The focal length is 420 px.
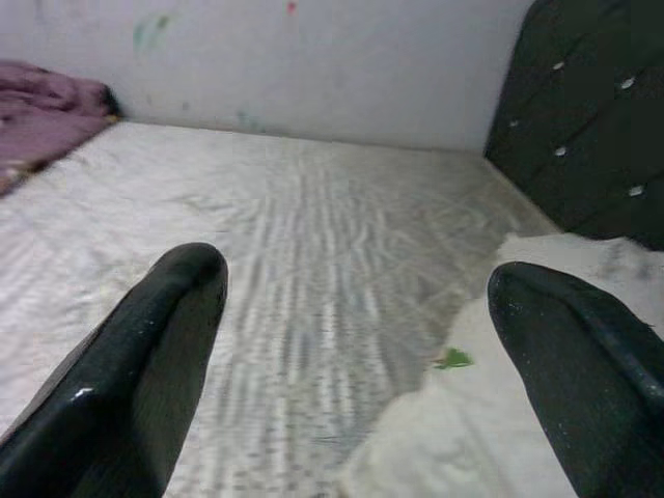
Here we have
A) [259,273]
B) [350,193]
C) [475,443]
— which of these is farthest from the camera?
[350,193]

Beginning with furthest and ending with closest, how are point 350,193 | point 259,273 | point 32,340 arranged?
point 350,193 → point 259,273 → point 32,340

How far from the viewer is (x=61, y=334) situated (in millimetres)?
576

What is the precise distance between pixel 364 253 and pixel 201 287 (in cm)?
76.5

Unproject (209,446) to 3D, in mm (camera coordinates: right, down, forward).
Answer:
(-138, 217, 463)

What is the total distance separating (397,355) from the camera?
61.6 centimetres

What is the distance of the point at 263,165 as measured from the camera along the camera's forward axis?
3.850ft

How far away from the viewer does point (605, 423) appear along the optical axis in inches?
2.61

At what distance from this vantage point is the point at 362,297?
0.724 metres

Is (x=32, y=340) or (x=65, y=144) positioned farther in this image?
(x=65, y=144)

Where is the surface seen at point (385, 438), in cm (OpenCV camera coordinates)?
(5.2, 19.6, 43.7)

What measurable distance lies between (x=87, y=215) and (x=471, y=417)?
2.650 ft

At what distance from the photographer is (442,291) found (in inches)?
30.29

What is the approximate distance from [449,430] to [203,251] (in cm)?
36.5

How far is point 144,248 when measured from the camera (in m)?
0.771

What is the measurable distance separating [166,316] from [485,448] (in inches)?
14.87

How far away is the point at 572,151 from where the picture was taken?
99.8 cm

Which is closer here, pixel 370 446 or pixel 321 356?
pixel 370 446

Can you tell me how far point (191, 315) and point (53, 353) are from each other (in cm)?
59.2

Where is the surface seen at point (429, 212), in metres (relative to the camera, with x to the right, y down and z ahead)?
(0.231, -0.091, 1.041)

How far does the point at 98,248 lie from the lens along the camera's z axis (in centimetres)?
75.6

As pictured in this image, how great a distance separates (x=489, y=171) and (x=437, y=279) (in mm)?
686

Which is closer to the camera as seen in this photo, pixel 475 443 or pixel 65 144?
pixel 475 443
